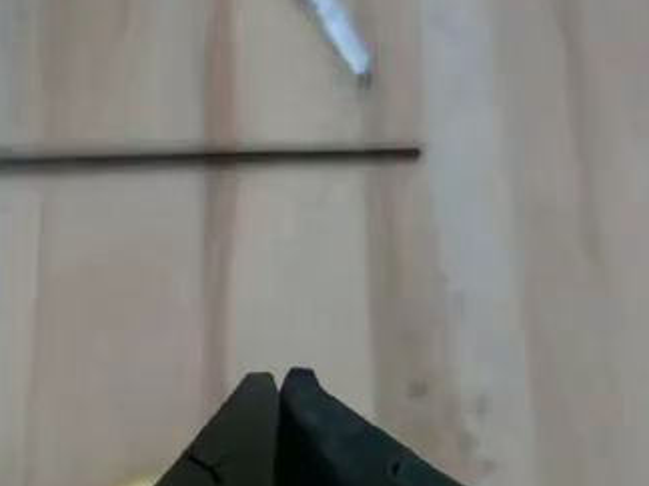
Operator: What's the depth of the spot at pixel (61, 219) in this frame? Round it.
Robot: about 17cm
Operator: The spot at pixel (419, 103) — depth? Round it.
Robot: about 20cm
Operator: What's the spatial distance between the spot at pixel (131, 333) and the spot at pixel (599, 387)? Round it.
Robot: about 13cm
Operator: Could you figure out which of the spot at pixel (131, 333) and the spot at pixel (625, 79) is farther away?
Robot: the spot at pixel (625, 79)
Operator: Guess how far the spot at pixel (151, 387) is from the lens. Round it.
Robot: about 16cm
